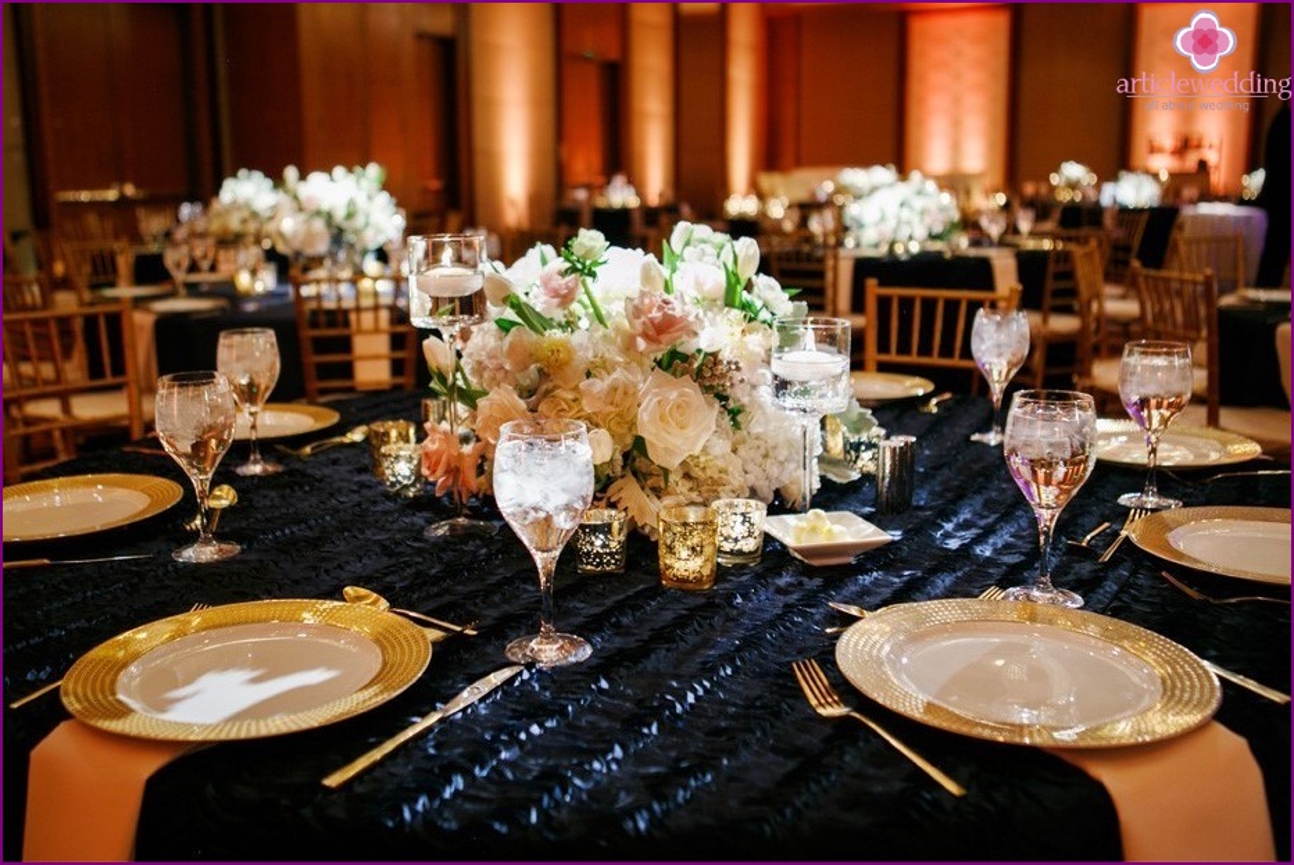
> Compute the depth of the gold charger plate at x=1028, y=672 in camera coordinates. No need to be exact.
1.5 m
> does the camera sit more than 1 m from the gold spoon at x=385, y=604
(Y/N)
Y
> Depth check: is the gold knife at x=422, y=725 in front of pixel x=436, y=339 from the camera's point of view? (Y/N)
Y
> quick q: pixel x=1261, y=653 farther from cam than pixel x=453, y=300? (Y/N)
N
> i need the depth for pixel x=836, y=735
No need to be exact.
1.5 m
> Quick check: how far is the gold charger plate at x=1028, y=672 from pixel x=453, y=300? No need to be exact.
0.8 m
